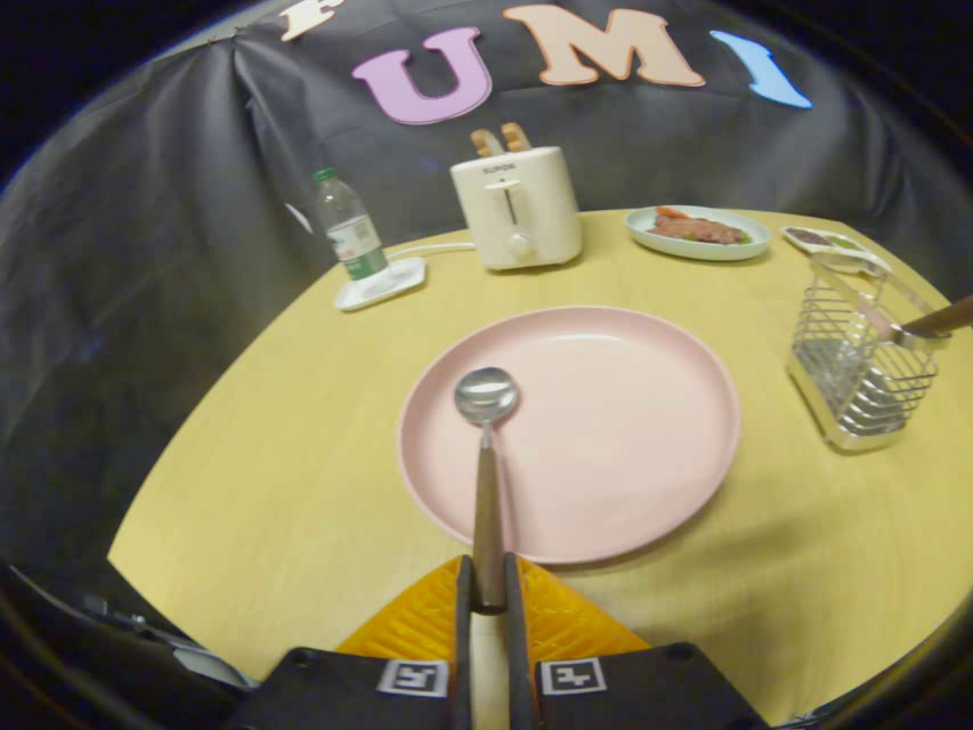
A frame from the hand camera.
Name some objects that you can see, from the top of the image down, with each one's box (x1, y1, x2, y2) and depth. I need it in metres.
1. white toaster: [451, 147, 582, 270]; 0.362 m
2. green plastic bottle: [314, 168, 388, 281]; 0.419 m
3. small white dish: [625, 205, 770, 261]; 0.461 m
4. meat: [649, 208, 748, 244]; 0.363 m
5. white coaster: [334, 257, 425, 311]; 0.536 m
6. pink plate: [398, 307, 740, 563]; 0.227 m

